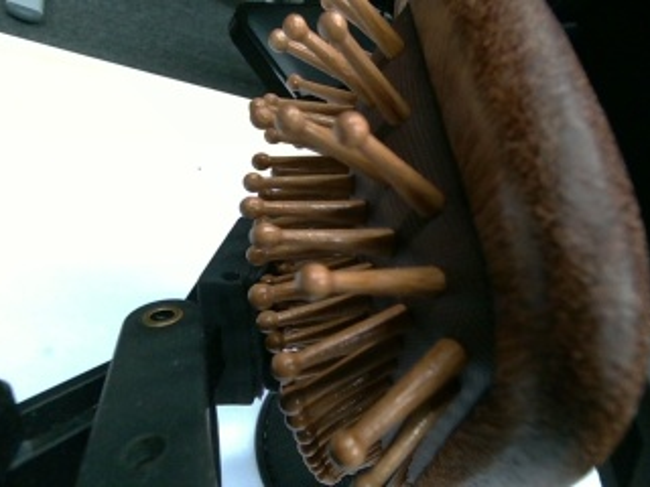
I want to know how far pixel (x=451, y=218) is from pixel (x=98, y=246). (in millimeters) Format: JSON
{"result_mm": 203}
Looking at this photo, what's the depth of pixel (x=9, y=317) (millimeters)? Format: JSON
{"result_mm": 186}
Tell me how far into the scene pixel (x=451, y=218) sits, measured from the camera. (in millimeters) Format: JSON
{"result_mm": 64}
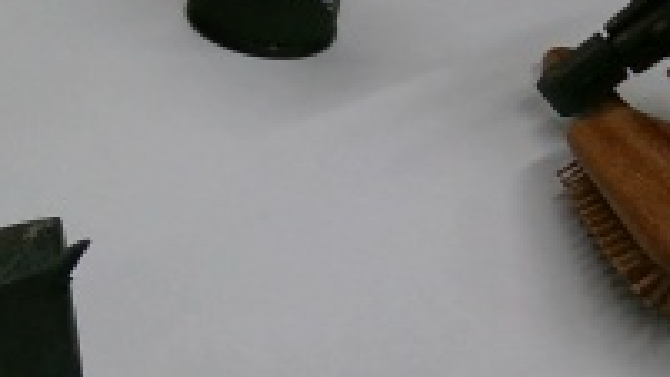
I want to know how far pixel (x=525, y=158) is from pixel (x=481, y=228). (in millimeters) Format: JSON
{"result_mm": 68}
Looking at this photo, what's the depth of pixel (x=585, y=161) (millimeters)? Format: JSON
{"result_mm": 308}
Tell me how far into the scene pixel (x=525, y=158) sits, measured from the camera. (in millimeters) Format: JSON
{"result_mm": 357}
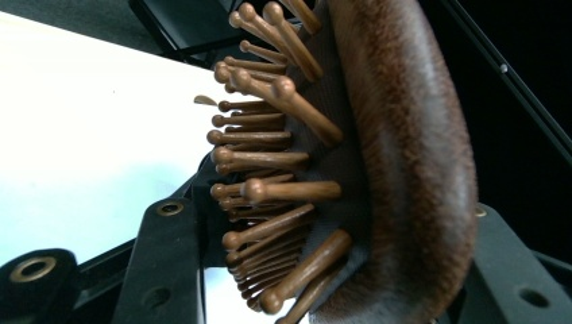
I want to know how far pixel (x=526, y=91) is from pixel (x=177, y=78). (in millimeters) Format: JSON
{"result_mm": 1032}
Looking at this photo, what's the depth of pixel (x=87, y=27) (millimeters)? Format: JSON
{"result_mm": 1160}
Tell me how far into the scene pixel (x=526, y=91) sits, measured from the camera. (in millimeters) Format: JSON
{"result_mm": 905}
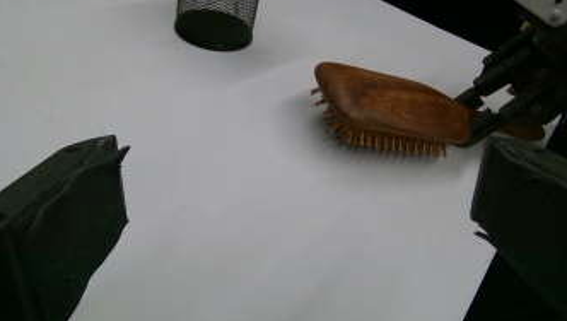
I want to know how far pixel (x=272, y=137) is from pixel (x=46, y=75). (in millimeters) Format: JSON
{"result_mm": 180}
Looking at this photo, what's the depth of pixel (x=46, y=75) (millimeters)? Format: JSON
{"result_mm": 277}
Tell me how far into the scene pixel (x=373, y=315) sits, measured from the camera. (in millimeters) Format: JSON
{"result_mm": 203}
